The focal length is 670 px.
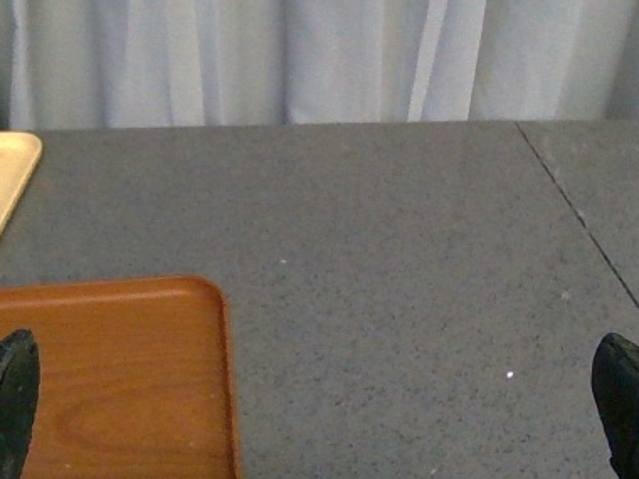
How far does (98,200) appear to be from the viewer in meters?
0.559

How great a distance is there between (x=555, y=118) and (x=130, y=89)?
43.5 cm

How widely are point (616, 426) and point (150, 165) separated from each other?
21.91 inches

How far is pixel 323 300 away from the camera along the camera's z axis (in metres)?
0.472

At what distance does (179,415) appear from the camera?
38.5 cm

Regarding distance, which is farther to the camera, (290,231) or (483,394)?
(290,231)

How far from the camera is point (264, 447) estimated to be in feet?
1.225

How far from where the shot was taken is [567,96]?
695 mm

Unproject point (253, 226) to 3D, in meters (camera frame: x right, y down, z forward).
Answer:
(-0.054, -0.011, 0.539)

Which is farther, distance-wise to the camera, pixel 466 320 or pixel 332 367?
pixel 466 320

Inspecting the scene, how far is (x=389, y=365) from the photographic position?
427mm

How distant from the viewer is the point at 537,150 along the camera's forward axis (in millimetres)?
662

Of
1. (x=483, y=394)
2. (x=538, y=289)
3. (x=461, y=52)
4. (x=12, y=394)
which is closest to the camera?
(x=12, y=394)

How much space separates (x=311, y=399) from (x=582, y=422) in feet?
0.507

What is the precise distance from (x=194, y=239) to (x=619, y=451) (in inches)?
17.58

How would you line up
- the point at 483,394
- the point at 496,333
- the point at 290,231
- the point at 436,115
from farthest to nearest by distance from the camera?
the point at 436,115 → the point at 290,231 → the point at 496,333 → the point at 483,394

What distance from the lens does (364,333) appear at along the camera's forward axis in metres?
0.447

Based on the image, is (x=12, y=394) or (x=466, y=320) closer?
(x=12, y=394)

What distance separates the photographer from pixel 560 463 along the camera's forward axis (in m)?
0.379

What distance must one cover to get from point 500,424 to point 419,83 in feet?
1.188

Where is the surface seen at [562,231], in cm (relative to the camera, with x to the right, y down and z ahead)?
(19.3, -0.8, 55.2)

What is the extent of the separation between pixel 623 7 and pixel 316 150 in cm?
32.8

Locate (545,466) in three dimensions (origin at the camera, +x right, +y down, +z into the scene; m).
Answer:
(0.120, 0.121, 0.377)
